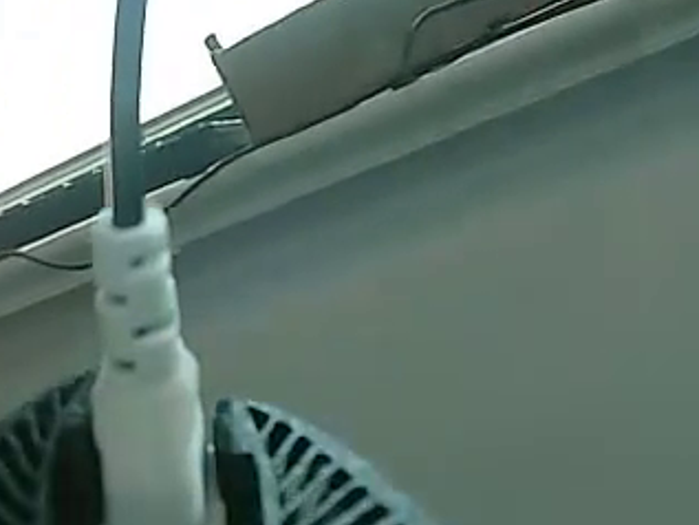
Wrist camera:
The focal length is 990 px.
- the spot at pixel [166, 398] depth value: 4 inches.
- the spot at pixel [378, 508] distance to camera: 4 inches.
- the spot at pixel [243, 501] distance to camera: 4 inches.
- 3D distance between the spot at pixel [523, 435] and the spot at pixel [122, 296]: 18 inches.
